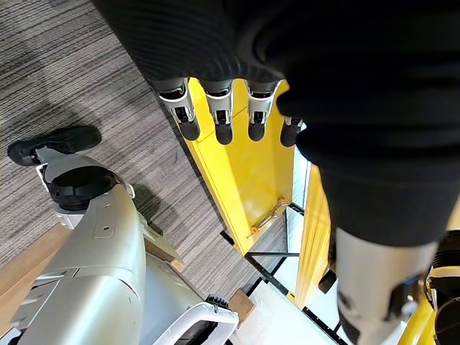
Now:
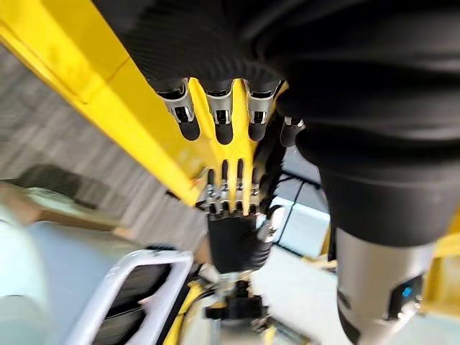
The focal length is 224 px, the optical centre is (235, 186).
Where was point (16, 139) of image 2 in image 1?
[127, 157]
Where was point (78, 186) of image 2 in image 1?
[156, 210]
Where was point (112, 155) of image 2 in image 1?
[192, 187]
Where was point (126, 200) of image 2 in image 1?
[187, 231]
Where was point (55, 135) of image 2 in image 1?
[156, 161]
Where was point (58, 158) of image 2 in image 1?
[152, 181]
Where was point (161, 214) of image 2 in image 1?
[210, 254]
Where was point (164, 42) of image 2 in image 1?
on the gripper
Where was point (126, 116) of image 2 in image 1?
[221, 159]
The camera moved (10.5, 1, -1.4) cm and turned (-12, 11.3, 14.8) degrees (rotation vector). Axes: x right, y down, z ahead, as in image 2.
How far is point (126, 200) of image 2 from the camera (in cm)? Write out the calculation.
Same point in image 1: (187, 231)
Lens distortion: small
With the camera's turn undone = (187, 231) rotated by (12, -11.3, -14.8) degrees = (148, 202)
Disparity in x = 148 − 126 = 22 px
Pixels from centre = 148 − 235 = -87 px
Depth = (focal length × move right − pixels from centre × move ahead) / disparity = (224 × 10.5 − (-87) × (-1.4)) / 22 = (2352 − 121.8) / 22 = 2230.2 / 22 = 101.4 cm
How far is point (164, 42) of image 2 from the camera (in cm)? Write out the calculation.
Same point in image 1: it moves with the camera, so can't triangulate
Depth ≈ 7.0 cm
